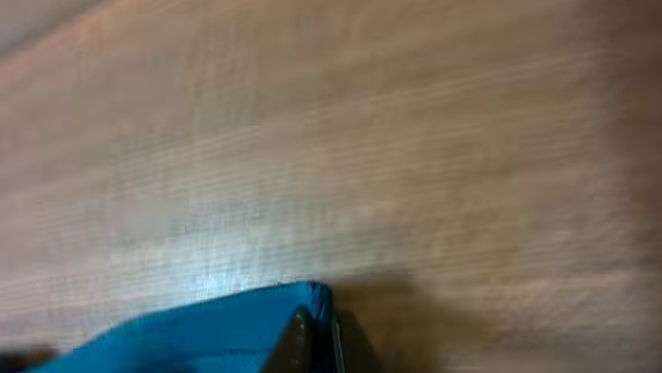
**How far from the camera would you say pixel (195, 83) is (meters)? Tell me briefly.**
0.159m.

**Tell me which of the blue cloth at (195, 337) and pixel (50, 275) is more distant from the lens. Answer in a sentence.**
It would be pixel (50, 275).

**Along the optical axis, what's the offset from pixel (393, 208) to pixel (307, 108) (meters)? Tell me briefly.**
0.021m.

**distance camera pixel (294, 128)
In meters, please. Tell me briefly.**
Somewhere near 0.134m.

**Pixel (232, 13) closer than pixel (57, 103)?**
Yes

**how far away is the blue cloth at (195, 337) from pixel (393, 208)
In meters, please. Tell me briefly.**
0.079m

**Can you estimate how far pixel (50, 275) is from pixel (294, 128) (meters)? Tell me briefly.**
Estimated: 0.133m.

